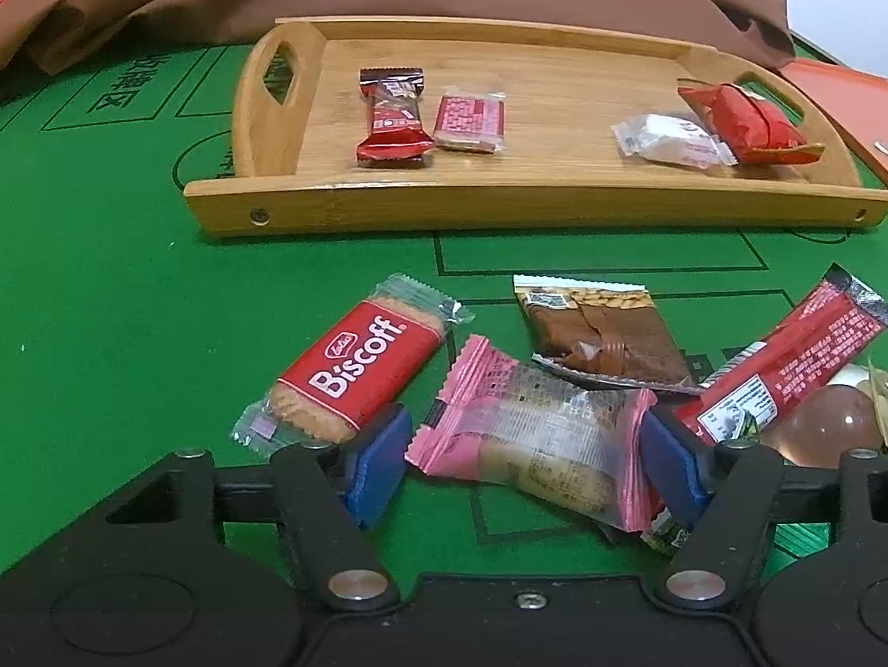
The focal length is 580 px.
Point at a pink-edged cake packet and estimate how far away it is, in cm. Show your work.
Pixel: (501, 423)
Endpoints: (527, 492), (560, 378)
Span in the image = sqrt((560 - 527)^2 + (492 - 378)^2) = 119 px
Real span: about 3.4 cm
Depth = focal length * real span / span in the image = 580 * 3.4 / 119 = 16.6 cm
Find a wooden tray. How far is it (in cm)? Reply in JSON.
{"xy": [570, 81], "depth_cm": 38.9}
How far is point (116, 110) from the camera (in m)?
0.303
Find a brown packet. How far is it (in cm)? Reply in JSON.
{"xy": [595, 332], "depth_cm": 19.1}
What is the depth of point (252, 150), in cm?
22.3
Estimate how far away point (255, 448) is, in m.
0.153
